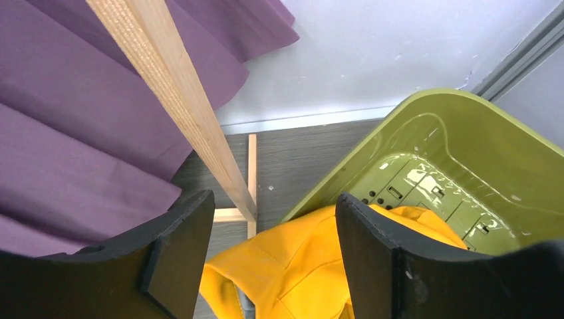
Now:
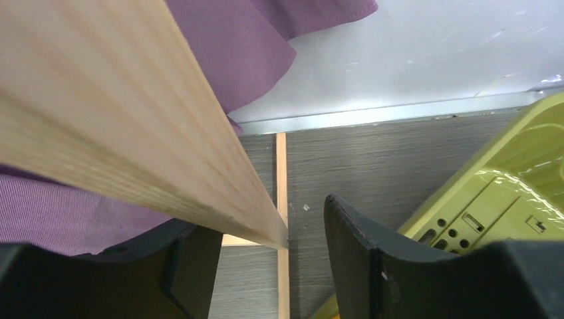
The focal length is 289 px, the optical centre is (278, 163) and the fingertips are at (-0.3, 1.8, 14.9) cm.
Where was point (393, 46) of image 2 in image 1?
[328, 64]
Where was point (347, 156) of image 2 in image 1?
[303, 149]
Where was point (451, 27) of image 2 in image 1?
[365, 51]
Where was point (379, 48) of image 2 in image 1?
[318, 66]
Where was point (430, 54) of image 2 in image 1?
[356, 70]
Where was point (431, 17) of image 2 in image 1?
[349, 44]
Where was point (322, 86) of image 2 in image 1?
[279, 94]
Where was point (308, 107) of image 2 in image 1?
[273, 112]
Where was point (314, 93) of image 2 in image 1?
[275, 101]
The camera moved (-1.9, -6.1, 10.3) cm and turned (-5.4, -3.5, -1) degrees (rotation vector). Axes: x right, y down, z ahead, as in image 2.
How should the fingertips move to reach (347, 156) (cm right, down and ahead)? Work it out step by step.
Match in image 1: (303, 149)
Lens distortion: small
With the camera's turn undone = (303, 149) rotated by (5.4, 3.5, 1) degrees = (322, 122)
Disparity in y = 122 - 156 = -34 px
Pixels from centre = 122 - 163 = -41 px
Depth = (focal length * move down - pixels from centre * move ahead) / disparity = (289 * (-6.1) - (-41) * 10.3) / (-34) = (-1762.9 - (-422.3)) / (-34) = -1340.6 / (-34) = 39.4 cm
Right of the camera = (x - centre x) * depth / focal length = (347 - 278) * 39.4 / 289 = 9.4 cm
Down from the camera = (y - centre y) * depth / focal length = (156 - 163) * 39.4 / 289 = -1.0 cm
From the fingertips = (right, down, depth) - fingertips = (9.4, -1.0, 39.4) - (-0.3, 1.8, 14.9) = (9.7, -2.8, 24.5) cm
Between the fingers? no
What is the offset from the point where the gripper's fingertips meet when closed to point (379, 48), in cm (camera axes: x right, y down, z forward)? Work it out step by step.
Match in image 1: (318, 66)
Lens distortion: small
With the camera's turn undone = (318, 66) rotated by (5.4, 3.5, 1) degrees = (340, 34)
Disparity in x = 340 - 379 = -39 px
Pixels from centre = 340 - 278 = 62 px
Depth = (focal length * move right - pixels from centre * move ahead) / disparity = (289 * (-1.9) - 62 * 10.3) / (-39) = (-549.1 - 638.6) / (-39) = -1187.7 / (-39) = 30.5 cm
Right of the camera: about 10.8 cm
Down from the camera: about -12.2 cm
From the fingertips = (right, down, depth) - fingertips = (10.8, -12.2, 30.5) - (-0.3, 1.8, 14.9) = (11.1, -14.0, 15.6) cm
Between the fingers? no
